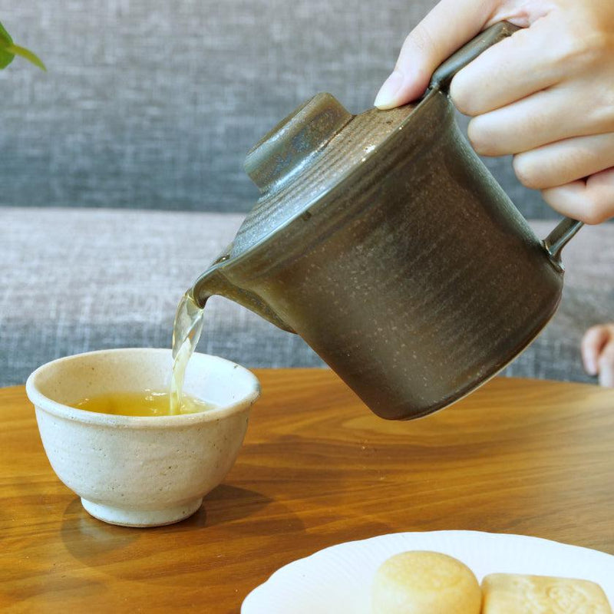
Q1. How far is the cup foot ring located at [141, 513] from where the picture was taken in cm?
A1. 56.2 centimetres

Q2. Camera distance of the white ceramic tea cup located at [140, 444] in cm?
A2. 55.2 centimetres

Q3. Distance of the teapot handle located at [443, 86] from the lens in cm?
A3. 53.8 centimetres

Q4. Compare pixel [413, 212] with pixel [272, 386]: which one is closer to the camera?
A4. Pixel [413, 212]

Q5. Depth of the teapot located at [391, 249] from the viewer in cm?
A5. 52.0 centimetres

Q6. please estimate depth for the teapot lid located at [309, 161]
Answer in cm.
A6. 53.6 centimetres

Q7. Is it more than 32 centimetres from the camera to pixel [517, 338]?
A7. Yes

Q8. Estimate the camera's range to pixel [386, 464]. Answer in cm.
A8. 63.8 centimetres

